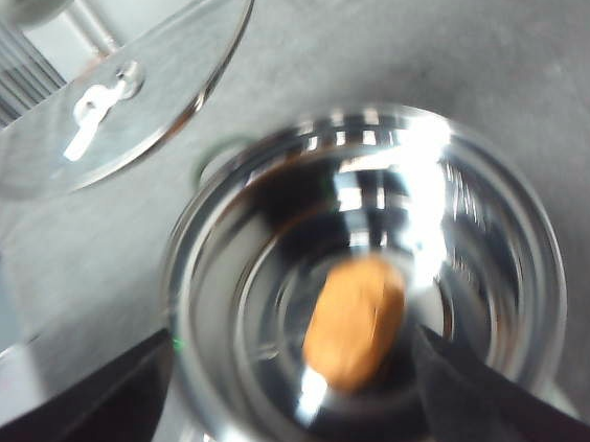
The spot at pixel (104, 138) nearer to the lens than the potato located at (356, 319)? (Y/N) N
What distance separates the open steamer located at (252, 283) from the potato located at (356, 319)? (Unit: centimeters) 11.6
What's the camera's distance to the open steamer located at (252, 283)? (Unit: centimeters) 38.4
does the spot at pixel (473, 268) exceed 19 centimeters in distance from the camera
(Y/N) Y
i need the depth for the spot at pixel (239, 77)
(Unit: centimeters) 57.9
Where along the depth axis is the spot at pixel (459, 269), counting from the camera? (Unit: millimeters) 348
